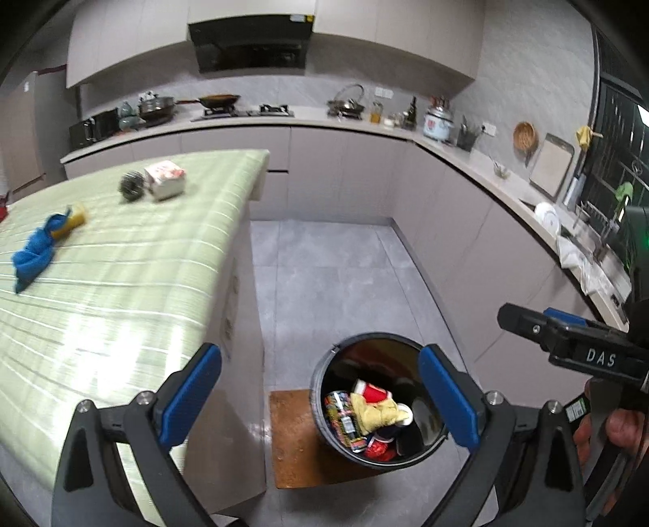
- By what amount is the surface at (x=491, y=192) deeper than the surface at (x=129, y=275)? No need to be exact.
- 66 cm
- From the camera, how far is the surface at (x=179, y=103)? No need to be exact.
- 121 cm
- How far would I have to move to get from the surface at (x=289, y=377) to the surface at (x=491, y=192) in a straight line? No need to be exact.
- 122 cm
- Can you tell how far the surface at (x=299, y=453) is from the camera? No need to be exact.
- 45 cm
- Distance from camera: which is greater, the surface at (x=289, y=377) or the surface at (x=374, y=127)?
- The surface at (x=374, y=127)
